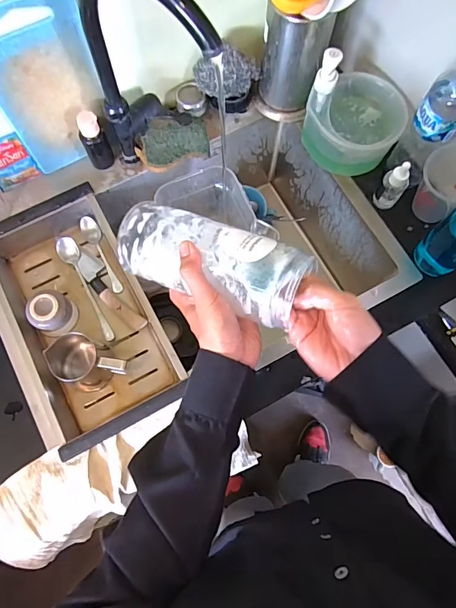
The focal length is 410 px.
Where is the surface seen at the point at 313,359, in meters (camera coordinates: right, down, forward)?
(0.082, 0.054, 0.393)

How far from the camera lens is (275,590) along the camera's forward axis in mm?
321

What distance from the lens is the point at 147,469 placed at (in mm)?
382

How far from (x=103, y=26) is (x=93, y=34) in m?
0.105

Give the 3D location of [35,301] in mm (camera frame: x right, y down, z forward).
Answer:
(-283, -3, 597)

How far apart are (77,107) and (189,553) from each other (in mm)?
607

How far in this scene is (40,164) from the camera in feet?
2.163

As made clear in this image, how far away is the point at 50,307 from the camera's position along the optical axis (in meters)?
0.603

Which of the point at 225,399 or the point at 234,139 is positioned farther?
the point at 234,139

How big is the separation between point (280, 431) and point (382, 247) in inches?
36.26

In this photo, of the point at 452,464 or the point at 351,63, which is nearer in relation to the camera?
the point at 452,464

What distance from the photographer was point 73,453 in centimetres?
54.2

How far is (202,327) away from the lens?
0.410 m

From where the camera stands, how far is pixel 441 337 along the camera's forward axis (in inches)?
31.80

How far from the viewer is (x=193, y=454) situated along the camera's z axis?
1.214 feet

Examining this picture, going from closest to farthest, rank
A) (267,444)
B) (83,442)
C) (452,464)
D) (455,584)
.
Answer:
(455,584) < (452,464) < (83,442) < (267,444)

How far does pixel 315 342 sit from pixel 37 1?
1.620 feet

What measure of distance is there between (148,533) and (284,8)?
648 millimetres

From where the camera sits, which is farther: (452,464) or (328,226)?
(328,226)

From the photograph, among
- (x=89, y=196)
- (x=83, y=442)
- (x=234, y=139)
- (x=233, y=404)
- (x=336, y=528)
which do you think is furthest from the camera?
(x=234, y=139)

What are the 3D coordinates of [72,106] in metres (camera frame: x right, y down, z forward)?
(-0.230, -0.292, 0.611)

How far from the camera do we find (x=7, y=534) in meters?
0.510

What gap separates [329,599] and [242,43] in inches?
28.95
